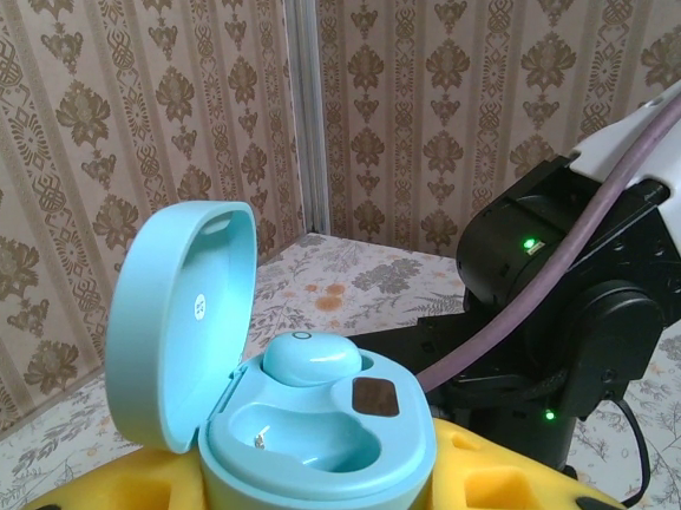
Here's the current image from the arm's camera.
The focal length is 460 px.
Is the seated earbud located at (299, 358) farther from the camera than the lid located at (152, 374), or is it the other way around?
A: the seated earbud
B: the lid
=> A: the seated earbud
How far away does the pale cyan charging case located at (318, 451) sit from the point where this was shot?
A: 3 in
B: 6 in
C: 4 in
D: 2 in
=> A: 3 in
